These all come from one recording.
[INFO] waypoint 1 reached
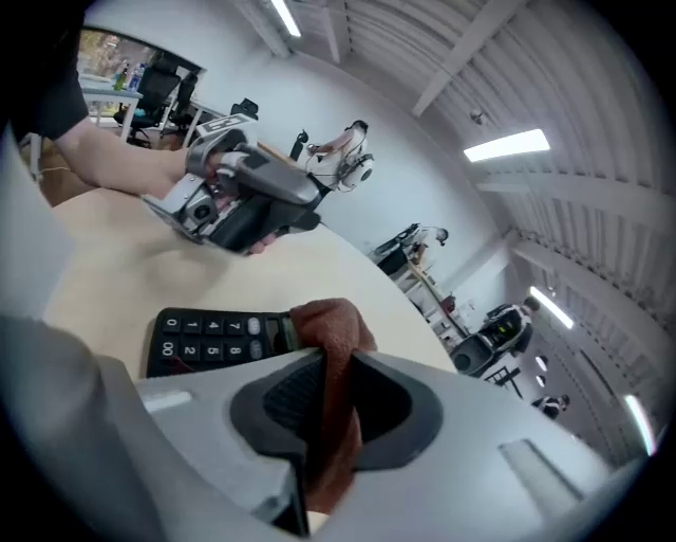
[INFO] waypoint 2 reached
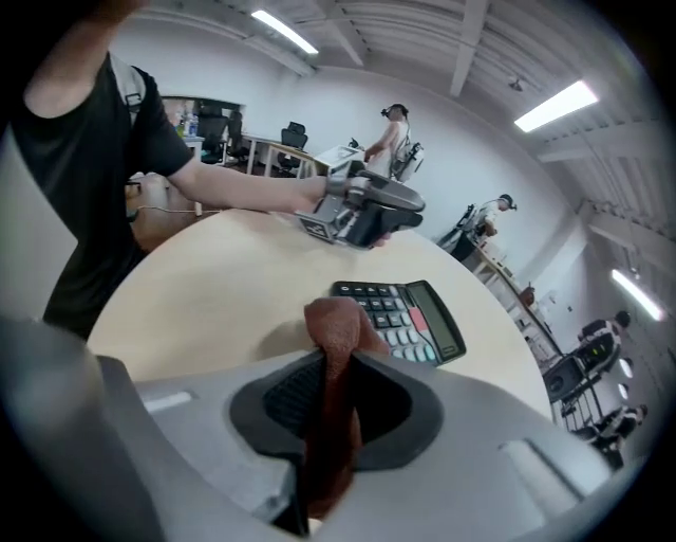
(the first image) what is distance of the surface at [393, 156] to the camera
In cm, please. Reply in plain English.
237 centimeters, roughly.

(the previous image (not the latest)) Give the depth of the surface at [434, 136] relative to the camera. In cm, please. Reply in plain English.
Roughly 206 centimeters.

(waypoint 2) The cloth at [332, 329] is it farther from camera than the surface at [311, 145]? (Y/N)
N

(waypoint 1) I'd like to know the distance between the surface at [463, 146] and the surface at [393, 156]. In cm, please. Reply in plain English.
Approximately 141 centimeters.

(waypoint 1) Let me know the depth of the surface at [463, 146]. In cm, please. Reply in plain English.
About 201 centimeters.

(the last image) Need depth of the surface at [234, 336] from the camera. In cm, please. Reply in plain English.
Close to 13 centimeters.

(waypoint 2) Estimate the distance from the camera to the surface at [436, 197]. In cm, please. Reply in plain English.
It's about 241 centimeters away.

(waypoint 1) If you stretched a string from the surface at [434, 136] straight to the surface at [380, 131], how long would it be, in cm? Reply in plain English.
It comes to 98 centimeters.

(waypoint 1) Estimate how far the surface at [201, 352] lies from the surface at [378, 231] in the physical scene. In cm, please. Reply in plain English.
Roughly 314 centimeters.

